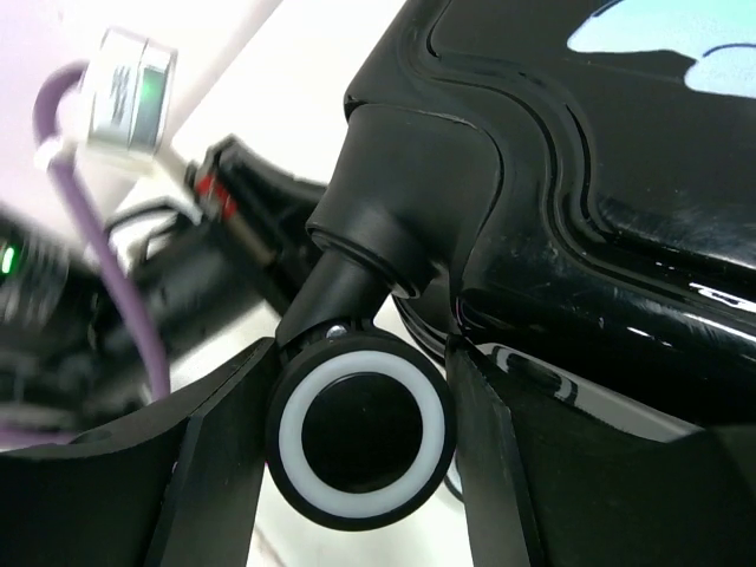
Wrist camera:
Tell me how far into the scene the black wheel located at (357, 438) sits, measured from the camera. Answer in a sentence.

The distance between the camera and the black wheel located at (357, 438) comes out to 11.5 cm.

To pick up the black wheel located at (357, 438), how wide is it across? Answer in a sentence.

The breadth of the black wheel located at (357, 438) is about 4.7 cm.

